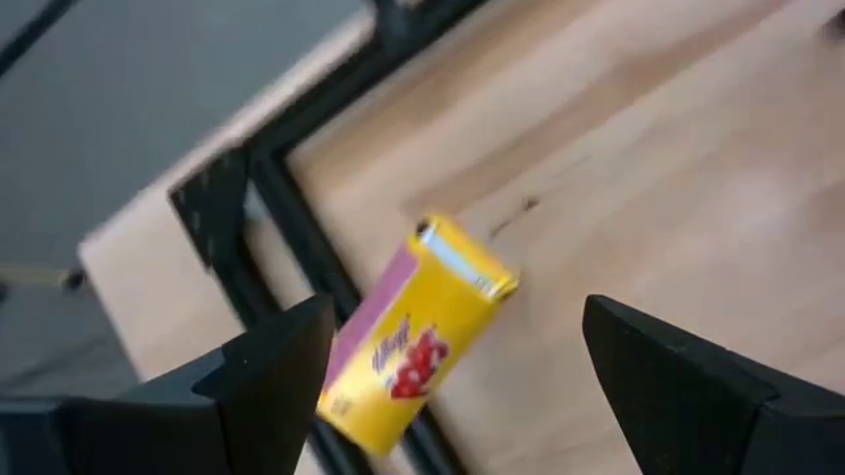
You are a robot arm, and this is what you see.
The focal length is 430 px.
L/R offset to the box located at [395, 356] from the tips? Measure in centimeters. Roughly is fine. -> 2 centimeters left.
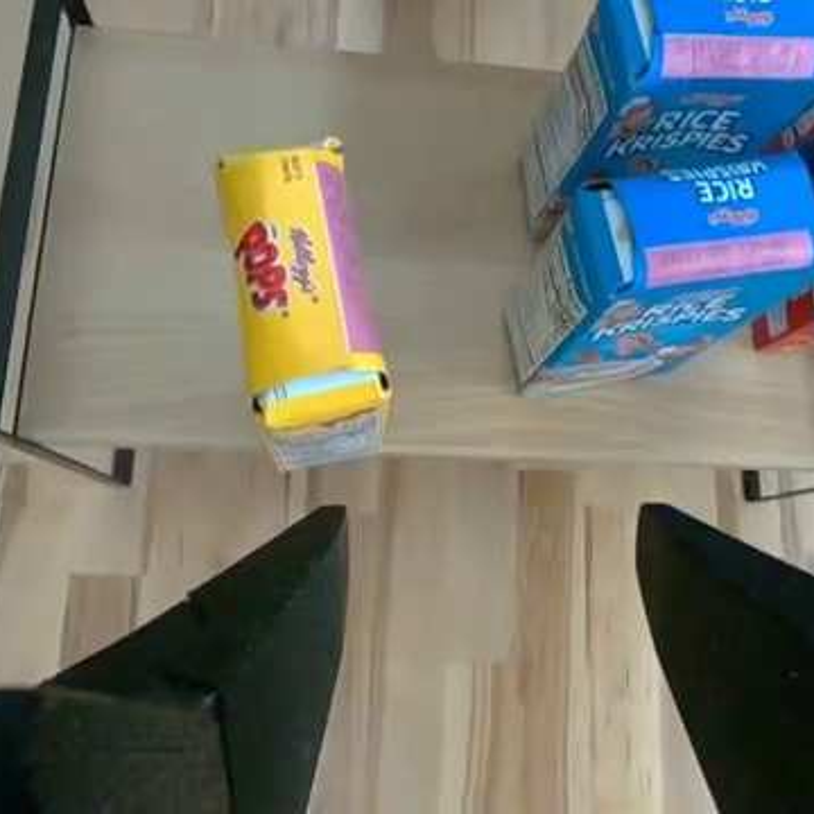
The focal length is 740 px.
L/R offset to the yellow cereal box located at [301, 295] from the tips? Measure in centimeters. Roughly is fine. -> 4 centimeters left.
